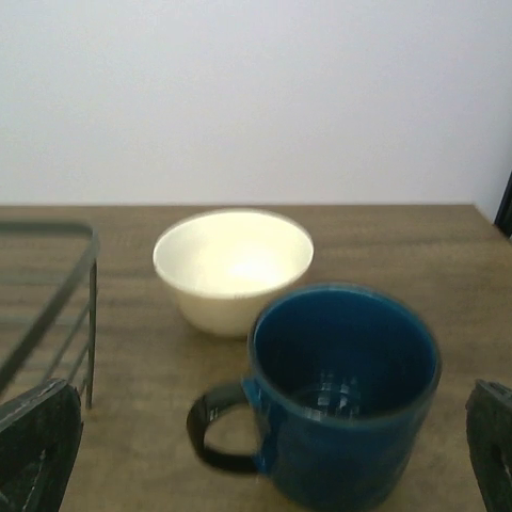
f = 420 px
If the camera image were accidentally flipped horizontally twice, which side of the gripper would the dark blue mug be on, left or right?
right
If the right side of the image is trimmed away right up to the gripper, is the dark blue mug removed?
yes
